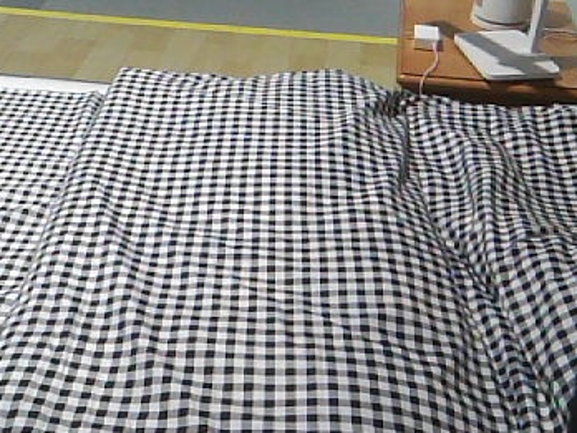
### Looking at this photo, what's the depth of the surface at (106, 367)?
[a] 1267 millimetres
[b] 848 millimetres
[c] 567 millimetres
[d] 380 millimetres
b

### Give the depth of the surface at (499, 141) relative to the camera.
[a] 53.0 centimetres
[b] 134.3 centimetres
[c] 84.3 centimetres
b

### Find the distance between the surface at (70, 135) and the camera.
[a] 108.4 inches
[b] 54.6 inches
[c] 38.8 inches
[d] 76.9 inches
b

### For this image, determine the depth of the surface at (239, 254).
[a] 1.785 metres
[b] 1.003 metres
b

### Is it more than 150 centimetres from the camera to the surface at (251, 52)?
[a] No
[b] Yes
b

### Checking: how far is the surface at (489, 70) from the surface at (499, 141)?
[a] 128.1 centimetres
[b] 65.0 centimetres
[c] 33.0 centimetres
c

